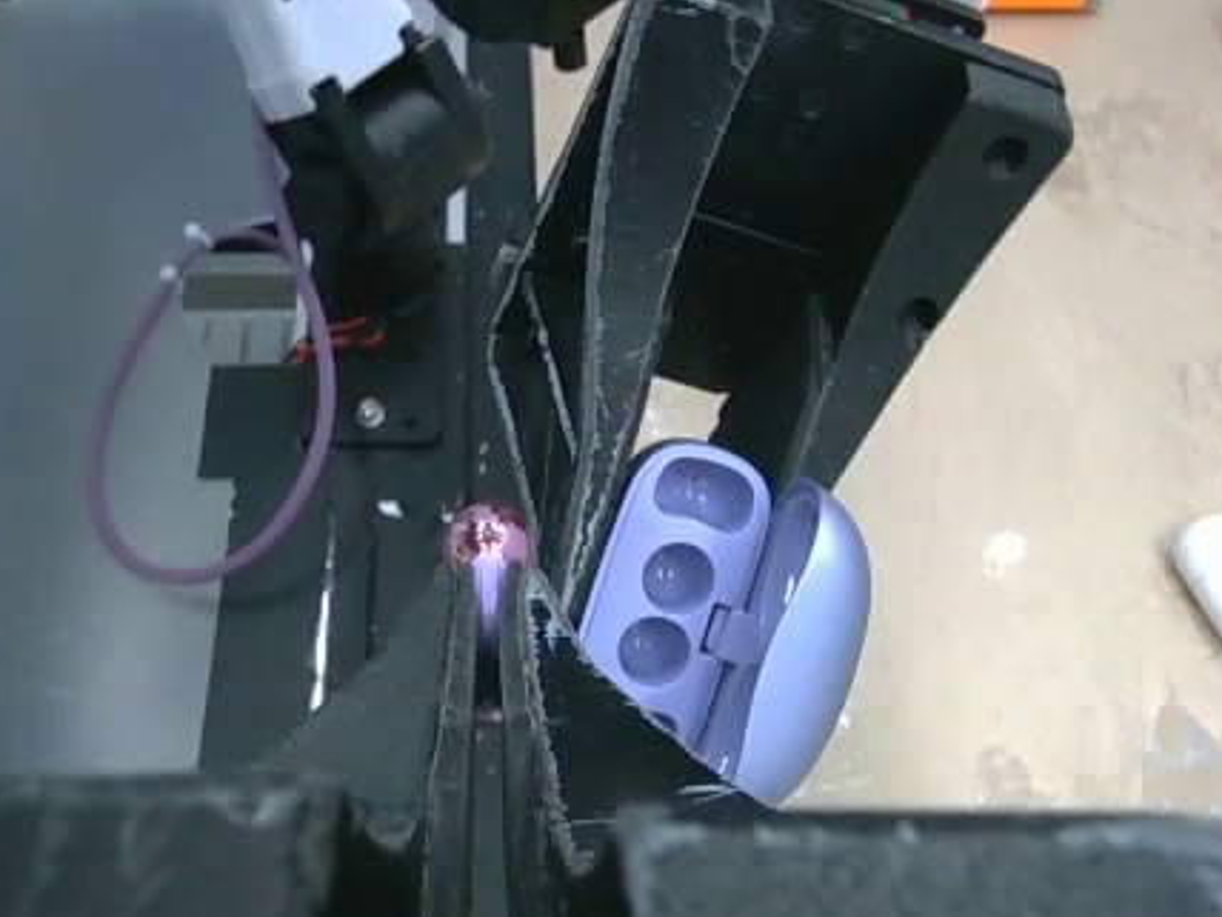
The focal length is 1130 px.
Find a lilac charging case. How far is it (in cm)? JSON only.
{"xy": [723, 618], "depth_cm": 20.0}
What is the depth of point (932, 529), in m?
0.526
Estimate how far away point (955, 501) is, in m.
0.534
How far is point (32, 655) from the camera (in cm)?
48.9
